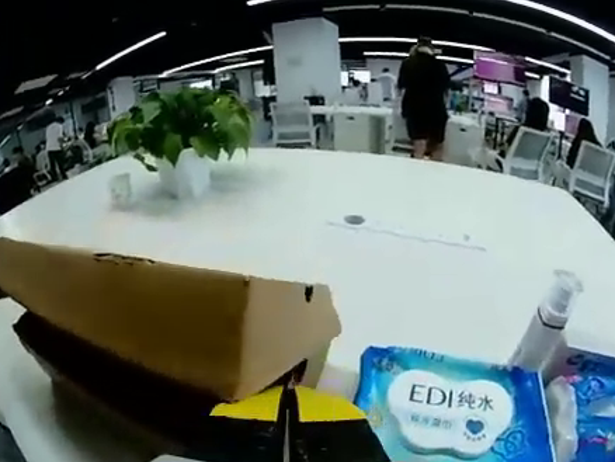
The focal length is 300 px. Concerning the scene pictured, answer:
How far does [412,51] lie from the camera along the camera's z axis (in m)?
2.300

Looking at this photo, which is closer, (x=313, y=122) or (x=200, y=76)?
(x=313, y=122)

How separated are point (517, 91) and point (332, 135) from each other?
7.757 feet

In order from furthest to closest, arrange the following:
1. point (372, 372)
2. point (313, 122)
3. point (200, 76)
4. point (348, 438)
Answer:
point (200, 76) > point (313, 122) > point (372, 372) > point (348, 438)

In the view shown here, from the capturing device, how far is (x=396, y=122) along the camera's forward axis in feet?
9.573

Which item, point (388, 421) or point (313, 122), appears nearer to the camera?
point (388, 421)

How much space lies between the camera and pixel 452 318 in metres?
0.312

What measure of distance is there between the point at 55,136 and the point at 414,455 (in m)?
6.185

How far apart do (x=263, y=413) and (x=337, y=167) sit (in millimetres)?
868

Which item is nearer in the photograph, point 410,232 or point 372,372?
point 372,372

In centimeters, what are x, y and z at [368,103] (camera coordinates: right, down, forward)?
(115.9, -237.1, 509.2)

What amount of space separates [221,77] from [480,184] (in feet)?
19.486

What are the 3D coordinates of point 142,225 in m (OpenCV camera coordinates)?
(-0.364, -0.016, 0.588)

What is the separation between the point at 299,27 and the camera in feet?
15.575

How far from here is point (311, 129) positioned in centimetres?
324.2

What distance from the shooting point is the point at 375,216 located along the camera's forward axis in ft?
1.869

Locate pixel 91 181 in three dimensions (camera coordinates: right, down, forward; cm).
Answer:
(-97.1, -24.1, 108.3)

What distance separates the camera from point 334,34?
16.502ft

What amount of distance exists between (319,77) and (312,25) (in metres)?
1.094

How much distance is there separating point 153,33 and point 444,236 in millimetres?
5772

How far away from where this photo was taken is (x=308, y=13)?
15.156 feet

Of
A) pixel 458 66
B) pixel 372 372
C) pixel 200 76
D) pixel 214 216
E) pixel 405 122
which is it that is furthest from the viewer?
pixel 200 76

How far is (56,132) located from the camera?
12.429 feet
